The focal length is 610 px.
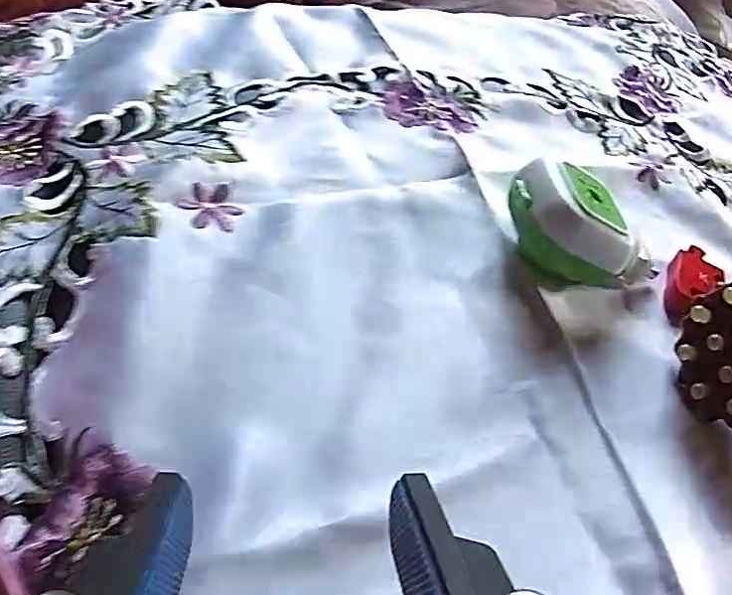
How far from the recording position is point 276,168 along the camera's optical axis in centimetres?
28.3

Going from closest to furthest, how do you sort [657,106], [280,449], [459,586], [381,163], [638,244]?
1. [459,586]
2. [280,449]
3. [638,244]
4. [381,163]
5. [657,106]

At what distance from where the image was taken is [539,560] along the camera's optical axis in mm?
189

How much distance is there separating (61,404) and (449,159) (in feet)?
0.73

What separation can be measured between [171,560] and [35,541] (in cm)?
10.6

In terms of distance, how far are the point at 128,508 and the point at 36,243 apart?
0.426 feet

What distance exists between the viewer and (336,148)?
0.994 feet

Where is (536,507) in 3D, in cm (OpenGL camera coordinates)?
(6.2, -7.3, -20.1)

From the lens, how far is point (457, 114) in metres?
0.35

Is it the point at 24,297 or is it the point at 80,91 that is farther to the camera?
the point at 80,91

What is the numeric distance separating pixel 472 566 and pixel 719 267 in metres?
0.31

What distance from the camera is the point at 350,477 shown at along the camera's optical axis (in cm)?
19.5

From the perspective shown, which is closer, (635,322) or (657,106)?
(635,322)

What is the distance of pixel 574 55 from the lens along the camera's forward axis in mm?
438

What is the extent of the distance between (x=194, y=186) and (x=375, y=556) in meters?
0.17

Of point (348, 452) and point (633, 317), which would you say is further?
point (633, 317)

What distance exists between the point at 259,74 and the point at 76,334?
0.645 feet

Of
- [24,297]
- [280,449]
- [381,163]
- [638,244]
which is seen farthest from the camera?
[381,163]

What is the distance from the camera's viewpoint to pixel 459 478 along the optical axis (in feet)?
0.67

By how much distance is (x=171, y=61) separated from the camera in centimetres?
33.2

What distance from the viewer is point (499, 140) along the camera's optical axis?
13.39 inches

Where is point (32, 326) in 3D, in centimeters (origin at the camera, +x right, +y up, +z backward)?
(-12.9, -1.0, -21.2)

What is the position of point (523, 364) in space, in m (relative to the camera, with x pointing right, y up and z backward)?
(0.064, -0.026, -0.241)
